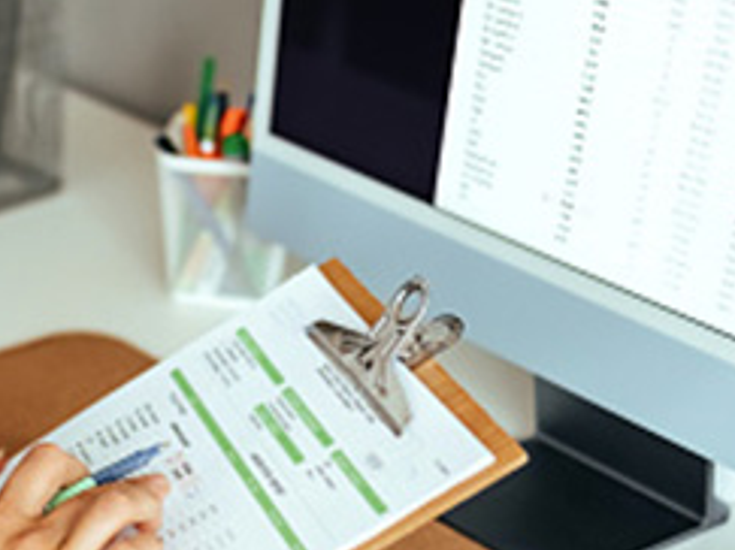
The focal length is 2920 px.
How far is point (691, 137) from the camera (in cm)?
134.9
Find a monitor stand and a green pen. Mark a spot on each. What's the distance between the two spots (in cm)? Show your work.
Monitor stand: pixel (591, 494), depth ≈ 152.7 cm
Green pen: pixel (62, 497), depth ≈ 131.2 cm
Difference across the image ≈ 28.3 cm
Depth difference = 152.7 - 131.2 = 21.5 cm
Straight-line distance = √(difference across the image² + depth difference²) = √(28.3² + 21.5²) = 35.5 cm
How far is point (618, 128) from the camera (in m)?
1.385
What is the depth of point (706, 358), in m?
1.374
